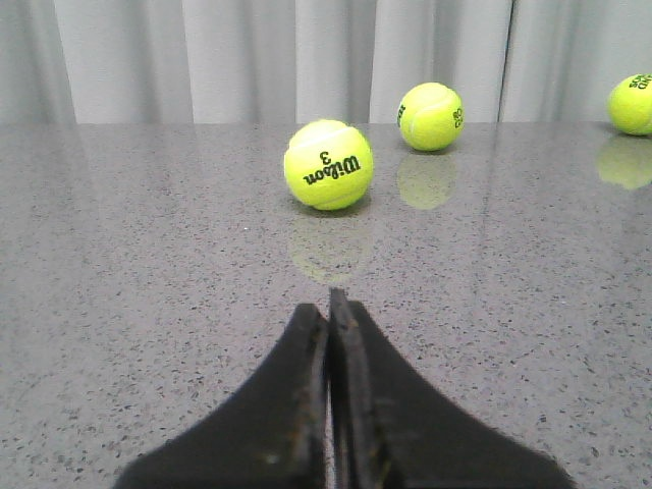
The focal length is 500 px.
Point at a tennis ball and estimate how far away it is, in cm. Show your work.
Position in the image: (329, 158)
Opposite edges: (284, 164), (373, 164)
Size in pixels = 373 - 284 = 89 px
Actual size ≈ 6.6 cm
Depth = focal length × actual size / size in pixels = 500 × 6.6 / 89 = 37.1 cm
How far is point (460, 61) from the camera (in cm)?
62.0
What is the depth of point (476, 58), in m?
0.613
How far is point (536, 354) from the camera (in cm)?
23.2
